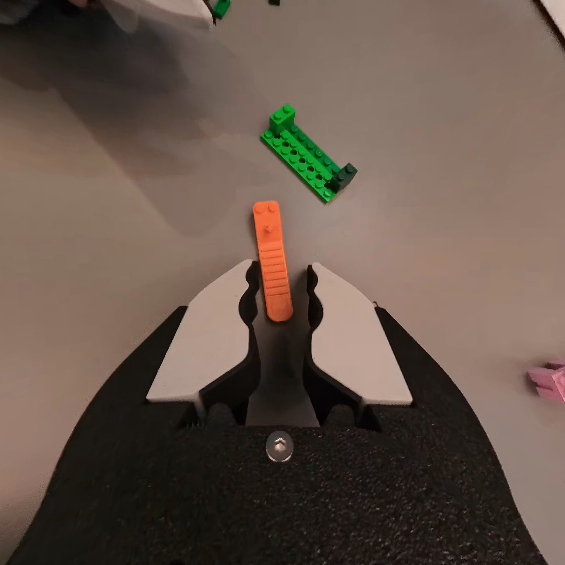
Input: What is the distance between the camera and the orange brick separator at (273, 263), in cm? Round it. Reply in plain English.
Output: The orange brick separator at (273, 263) appears at a camera distance of 14 centimeters.
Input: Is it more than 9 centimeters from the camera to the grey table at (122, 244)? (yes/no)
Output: Yes
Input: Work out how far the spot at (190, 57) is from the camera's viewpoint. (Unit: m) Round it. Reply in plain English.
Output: The range from the camera to the spot at (190, 57) is 0.17 meters.
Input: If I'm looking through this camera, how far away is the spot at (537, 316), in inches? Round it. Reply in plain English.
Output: The spot at (537, 316) appears at a camera distance of 6 inches.
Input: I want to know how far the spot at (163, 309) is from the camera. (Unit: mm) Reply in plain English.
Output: Seen from the camera, the spot at (163, 309) lies at a depth of 139 millimeters.
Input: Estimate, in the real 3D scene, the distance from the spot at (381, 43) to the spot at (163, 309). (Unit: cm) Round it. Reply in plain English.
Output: Between the spot at (381, 43) and the spot at (163, 309), the distance is 25 centimeters.
